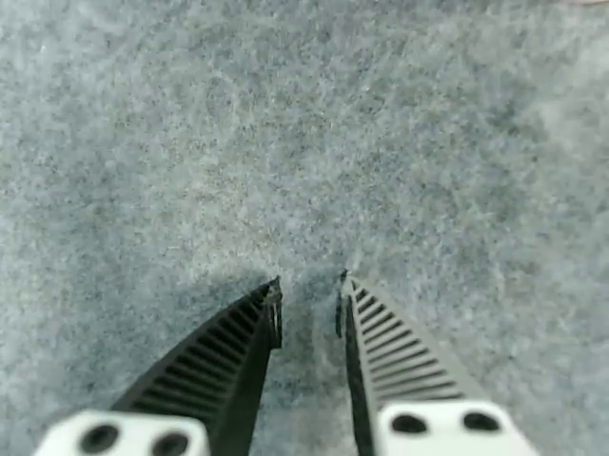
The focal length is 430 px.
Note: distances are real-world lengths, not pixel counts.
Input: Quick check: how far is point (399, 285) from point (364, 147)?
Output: That's roughly 1.6 inches.
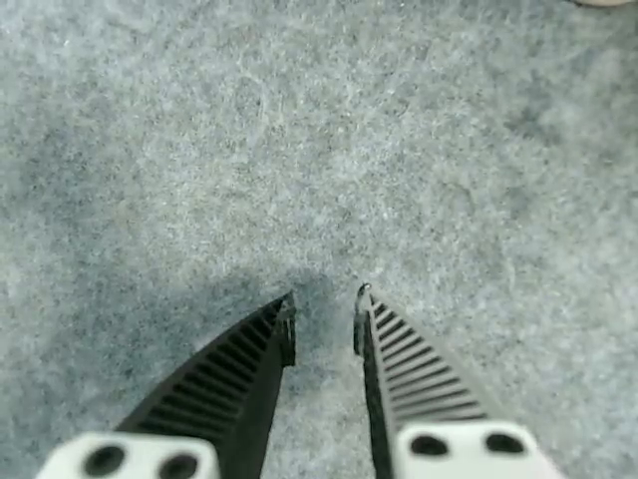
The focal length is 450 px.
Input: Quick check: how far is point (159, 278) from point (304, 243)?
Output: That's roughly 2.0 inches.
